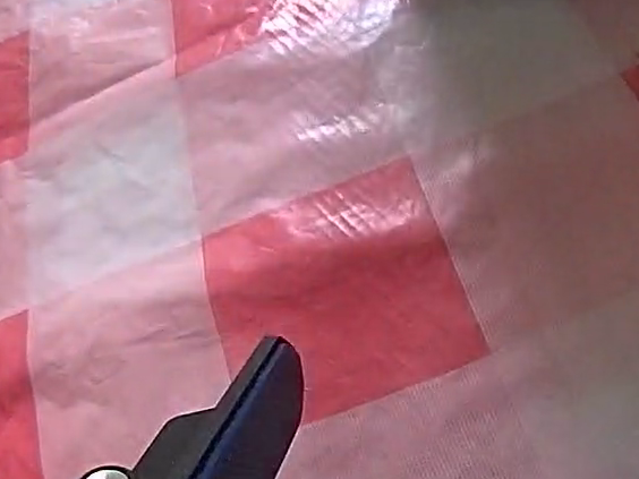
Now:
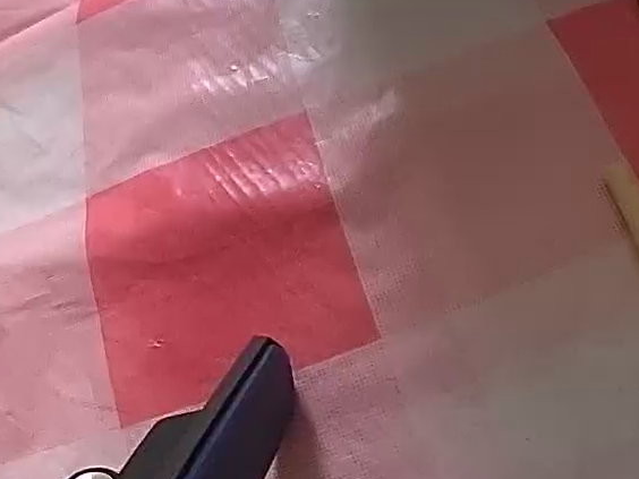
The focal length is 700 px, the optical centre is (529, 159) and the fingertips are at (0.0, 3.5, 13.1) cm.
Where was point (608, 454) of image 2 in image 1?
out of view
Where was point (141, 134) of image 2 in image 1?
[250, 179]
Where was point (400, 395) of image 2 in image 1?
[509, 402]
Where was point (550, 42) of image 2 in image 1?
[623, 91]
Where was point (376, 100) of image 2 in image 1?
[473, 145]
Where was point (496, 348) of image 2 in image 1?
[593, 358]
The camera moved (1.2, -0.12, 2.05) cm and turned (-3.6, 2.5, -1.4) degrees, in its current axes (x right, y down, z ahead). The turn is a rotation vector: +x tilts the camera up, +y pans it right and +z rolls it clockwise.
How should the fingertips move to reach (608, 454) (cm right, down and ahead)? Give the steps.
In image 1: out of view, so can't triangulate
Depth ≈ 11.2 cm
Right of the camera ≈ 1.4 cm
Down from the camera ≈ 5.1 cm
From the fingertips = (right, down, depth) - fingertips = (1.4, 5.1, 11.2) - (0.0, 3.5, 13.1) = (1.4, 1.6, -1.9) cm
Is that point where the fingertips would close? maybe
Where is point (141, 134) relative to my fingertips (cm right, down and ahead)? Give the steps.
In image 1: (250, 179)
Lens distortion: too large to triangulate
Depth ≈ 14.4 cm
Right of the camera ≈ -9.0 cm
Down from the camera ≈ -0.6 cm
From the fingertips = (right, down, depth) - fingertips = (-9.0, -0.6, 14.4) - (0.0, 3.5, 13.1) = (-9.0, -4.1, 1.3) cm
Is that point where the fingertips would close? no
